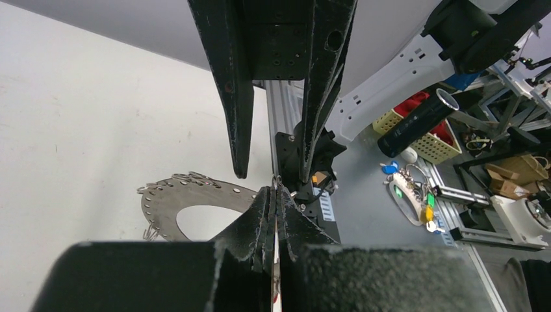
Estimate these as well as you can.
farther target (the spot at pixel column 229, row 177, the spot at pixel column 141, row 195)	the spot at pixel column 229, row 177
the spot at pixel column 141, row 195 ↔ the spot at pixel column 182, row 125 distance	16.1 centimeters
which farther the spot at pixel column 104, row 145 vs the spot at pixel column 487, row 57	the spot at pixel column 104, row 145
